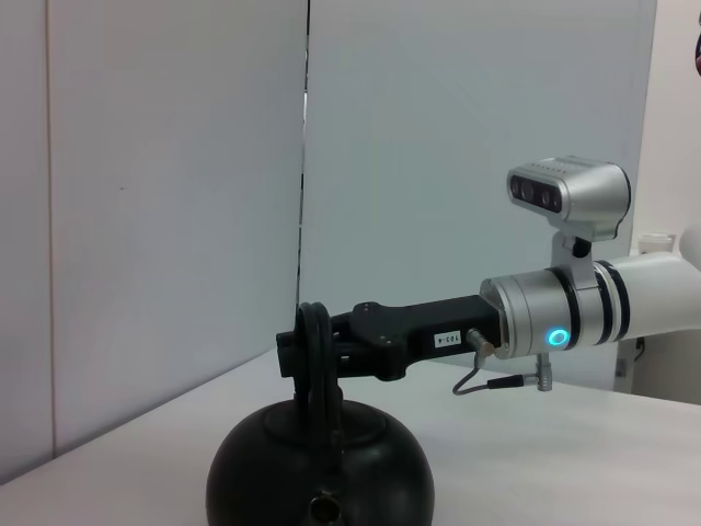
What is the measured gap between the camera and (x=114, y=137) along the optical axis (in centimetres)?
54.8

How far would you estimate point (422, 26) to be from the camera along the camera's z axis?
31.34 inches

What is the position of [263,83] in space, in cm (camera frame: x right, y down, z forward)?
(-9.0, -20.7, 76.0)

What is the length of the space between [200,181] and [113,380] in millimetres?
210

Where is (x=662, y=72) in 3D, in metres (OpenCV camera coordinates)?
(0.931, -0.564, 1.968)

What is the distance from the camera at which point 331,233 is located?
86.9 cm

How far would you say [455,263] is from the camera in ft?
2.653

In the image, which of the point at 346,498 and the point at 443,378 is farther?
the point at 443,378

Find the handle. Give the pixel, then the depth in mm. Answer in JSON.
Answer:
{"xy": [315, 362], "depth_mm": 357}

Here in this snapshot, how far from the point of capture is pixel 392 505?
33.5cm

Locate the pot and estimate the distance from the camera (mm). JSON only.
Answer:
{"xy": [322, 472], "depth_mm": 334}

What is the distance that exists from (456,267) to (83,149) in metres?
0.454

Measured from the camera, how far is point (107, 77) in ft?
1.753

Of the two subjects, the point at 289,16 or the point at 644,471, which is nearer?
the point at 644,471

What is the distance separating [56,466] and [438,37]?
60.3 centimetres

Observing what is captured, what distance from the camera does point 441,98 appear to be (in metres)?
0.795

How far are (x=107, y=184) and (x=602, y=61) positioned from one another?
52.5 centimetres

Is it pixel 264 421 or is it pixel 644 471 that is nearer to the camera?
pixel 264 421

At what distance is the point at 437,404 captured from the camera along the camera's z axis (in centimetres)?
66.9
